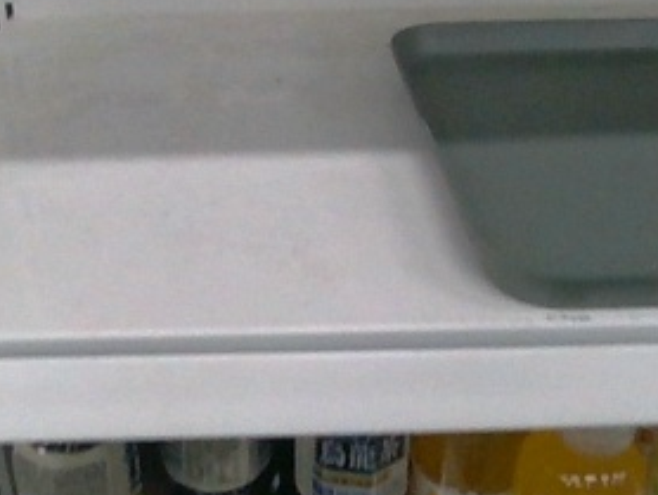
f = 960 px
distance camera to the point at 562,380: 0.338 metres.
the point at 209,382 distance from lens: 0.328 metres.
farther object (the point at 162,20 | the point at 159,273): The point at 162,20.
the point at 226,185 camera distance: 0.426 metres.
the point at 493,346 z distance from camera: 0.340 metres.
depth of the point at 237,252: 0.379 metres.
